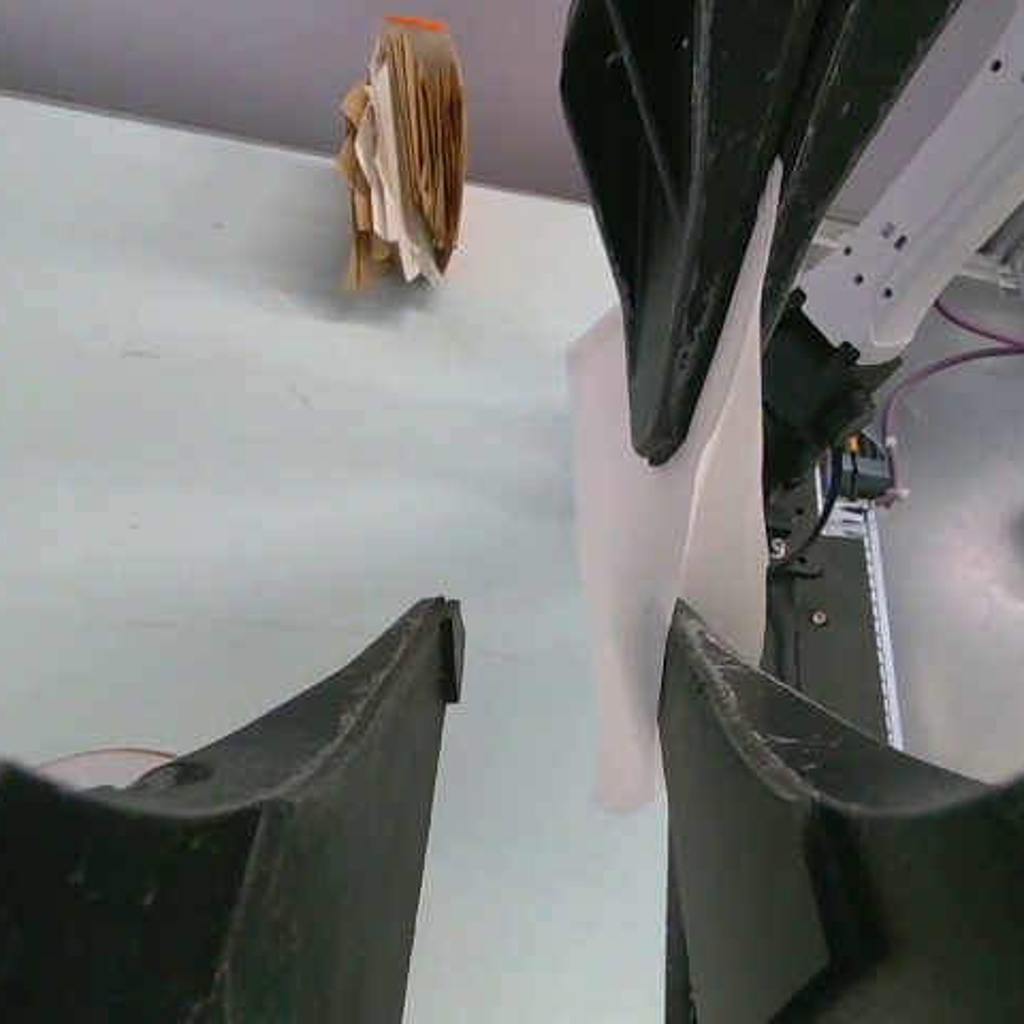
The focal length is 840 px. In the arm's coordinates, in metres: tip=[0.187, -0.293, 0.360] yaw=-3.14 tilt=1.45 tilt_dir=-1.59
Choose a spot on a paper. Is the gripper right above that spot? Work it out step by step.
Paper: pixel (668, 532)
Where the gripper would land: (464, 900)
Error right in the picture ≈ 0.019 m
Error up in the picture ≈ 0.011 m
Picture right, in the arm's axes = (cos(yaw), sin(yaw)) = (cos(-3.14), sin(-3.14)) = (-1.000, -0.002)
Picture up, in the arm's axes = (-sin(yaw), cos(yaw)) = (0.002, -1.000)
Move = error right · picture right + error up · picture up = 0.019 · (-1.000, -0.002) + 0.011 · (0.002, -1.000) = (-0.019, -0.011) m
New position = tip + move = (0.187, -0.293) + (-0.019, -0.011) = (0.168, -0.304) m
Distance to move = √((-0.019)² + (-0.011)²) = 0.022 m
Lined up (within 0.02 m)? 0.022 ≥ 0.02, so no
